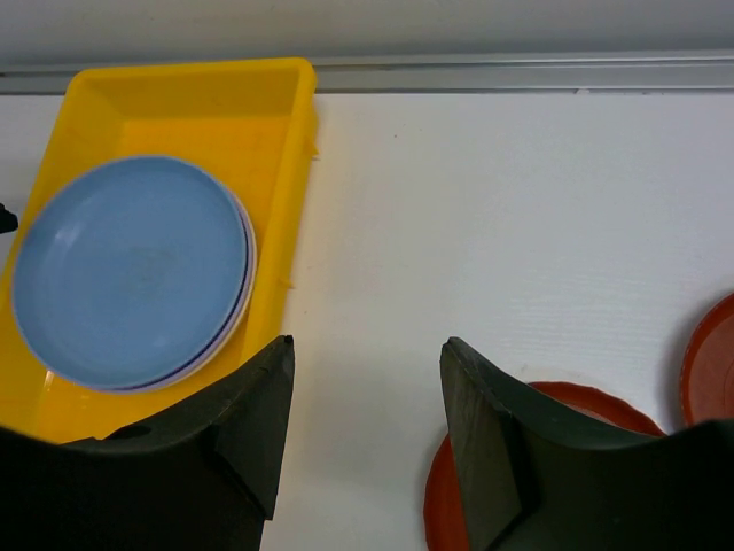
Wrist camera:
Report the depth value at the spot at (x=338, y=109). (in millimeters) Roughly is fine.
430 millimeters.
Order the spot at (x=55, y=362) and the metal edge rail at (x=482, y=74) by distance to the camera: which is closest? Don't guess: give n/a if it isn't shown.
The spot at (x=55, y=362).
